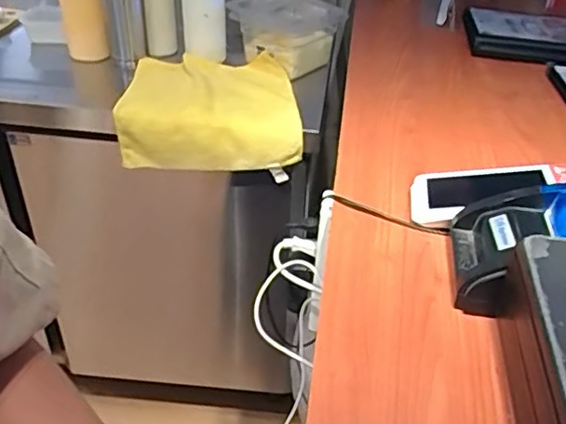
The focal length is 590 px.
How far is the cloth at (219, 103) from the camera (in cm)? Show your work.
Edges: (112, 115), (299, 109)
Real size ≈ 31.4 cm
Size in pixels = sqrt((299 - 112)^2 + (115 - 109)^2) = 187 px
Depth = focal length * real size / size in pixels = 590 * 31.4 / 187 = 99.1 cm
